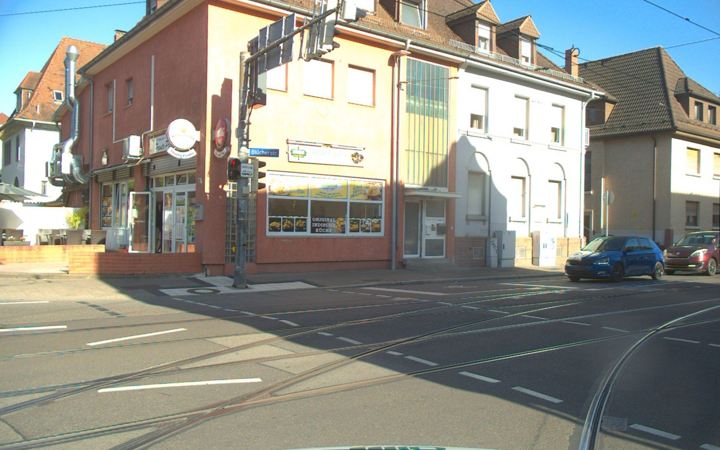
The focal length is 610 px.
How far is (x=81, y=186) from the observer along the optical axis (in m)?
27.7

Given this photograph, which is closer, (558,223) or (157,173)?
(157,173)

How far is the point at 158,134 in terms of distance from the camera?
19.5 metres

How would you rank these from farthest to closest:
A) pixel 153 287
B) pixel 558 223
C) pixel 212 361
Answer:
pixel 558 223 → pixel 153 287 → pixel 212 361

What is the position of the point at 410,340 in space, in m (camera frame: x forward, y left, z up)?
(8.18, -0.61, -1.54)

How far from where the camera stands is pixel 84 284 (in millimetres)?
14799

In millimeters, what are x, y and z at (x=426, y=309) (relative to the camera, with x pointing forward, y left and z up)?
(11371, -1145, -1584)

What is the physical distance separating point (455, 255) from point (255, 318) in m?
13.8

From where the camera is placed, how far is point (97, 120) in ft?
83.6

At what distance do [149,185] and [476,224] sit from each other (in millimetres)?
12232

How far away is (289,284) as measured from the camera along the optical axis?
16459mm

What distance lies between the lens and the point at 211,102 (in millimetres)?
16700

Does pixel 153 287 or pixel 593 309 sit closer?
pixel 593 309

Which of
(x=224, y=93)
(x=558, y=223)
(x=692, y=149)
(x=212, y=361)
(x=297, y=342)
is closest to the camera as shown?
(x=212, y=361)

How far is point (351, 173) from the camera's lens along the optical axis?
1969cm

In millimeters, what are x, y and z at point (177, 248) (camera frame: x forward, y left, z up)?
(19128, 5940, -825)

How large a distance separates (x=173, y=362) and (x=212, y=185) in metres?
10.5

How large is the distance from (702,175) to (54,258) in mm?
34282

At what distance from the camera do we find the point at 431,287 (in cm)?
1650

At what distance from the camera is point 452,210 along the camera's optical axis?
22652mm

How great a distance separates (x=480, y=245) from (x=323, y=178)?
7693 millimetres

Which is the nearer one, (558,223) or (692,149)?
(558,223)

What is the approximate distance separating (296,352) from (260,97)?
938 centimetres
